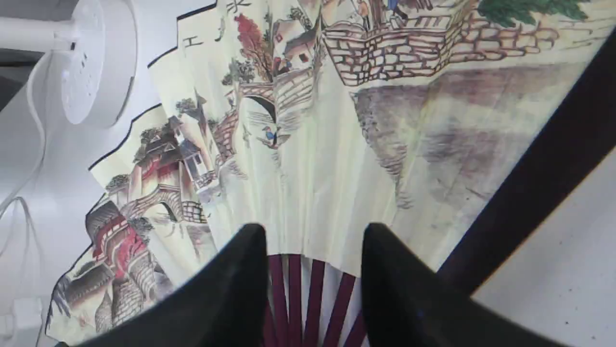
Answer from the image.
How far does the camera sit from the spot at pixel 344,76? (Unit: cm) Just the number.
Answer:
22
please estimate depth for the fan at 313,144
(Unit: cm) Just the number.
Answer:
24
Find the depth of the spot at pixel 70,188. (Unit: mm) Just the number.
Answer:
609
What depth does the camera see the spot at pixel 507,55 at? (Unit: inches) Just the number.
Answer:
6
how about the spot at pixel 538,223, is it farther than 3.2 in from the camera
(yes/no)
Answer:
yes
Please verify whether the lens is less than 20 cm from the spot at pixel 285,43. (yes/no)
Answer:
no
